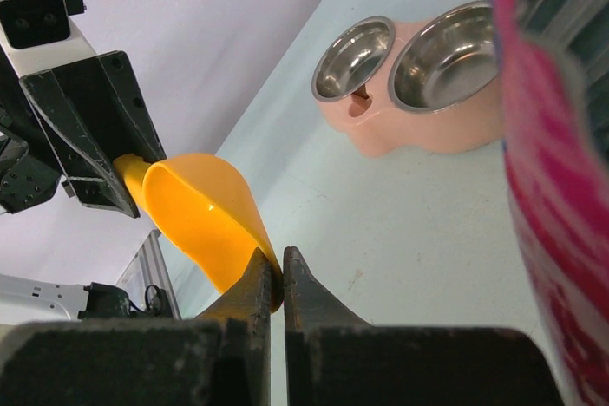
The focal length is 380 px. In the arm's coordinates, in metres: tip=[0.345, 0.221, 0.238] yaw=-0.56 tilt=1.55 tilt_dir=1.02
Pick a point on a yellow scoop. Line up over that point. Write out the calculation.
Yellow scoop: pixel (199, 216)
Spot straight below the gripper: (278, 253)
Error right in the image ≈ -0.050 m
Error up in the image ≈ 0.041 m
Image right, in the arm's axes = (cos(yaw), sin(yaw)) = (cos(-0.56), sin(-0.56)) = (0.847, -0.531)
Image up, in the arm's axes = (-sin(yaw), cos(yaw)) = (0.531, 0.847)
Move = error right × image right + error up × image up = -0.050 × (0.847, -0.531) + 0.041 × (0.531, 0.847) = (-0.021, 0.061) m
Target = tip + move = (0.345, 0.221) + (-0.021, 0.061) = (0.324, 0.282) m
Distance to move = √((-0.021)² + 0.061²) = 0.065 m
Lined up already (within 0.02 m)? 0.065 ≥ 0.02, so no
